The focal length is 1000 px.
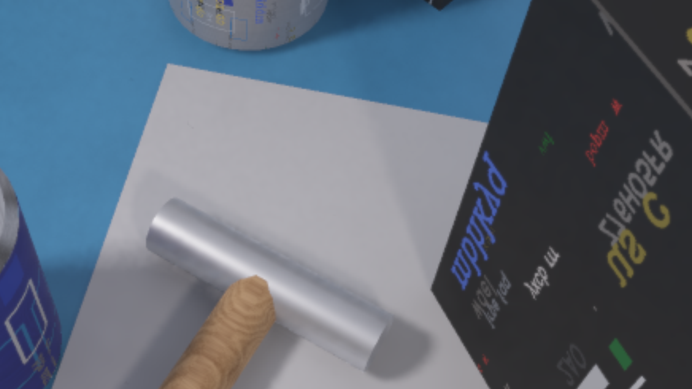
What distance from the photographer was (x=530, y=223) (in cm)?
34.7

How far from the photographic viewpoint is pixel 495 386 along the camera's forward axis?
42.8 cm

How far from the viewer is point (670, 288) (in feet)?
0.943

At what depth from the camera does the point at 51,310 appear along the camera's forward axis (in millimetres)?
401

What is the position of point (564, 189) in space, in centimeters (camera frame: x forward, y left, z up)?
(31.9, -6.7, 0.2)

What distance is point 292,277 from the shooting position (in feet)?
1.395

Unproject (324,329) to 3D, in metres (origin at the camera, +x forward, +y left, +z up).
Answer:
(0.419, 0.009, -0.056)

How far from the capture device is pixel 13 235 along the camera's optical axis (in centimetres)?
33.5

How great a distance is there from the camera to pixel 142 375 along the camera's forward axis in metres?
0.424

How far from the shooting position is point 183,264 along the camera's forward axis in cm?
43.6

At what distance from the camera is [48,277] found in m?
0.445
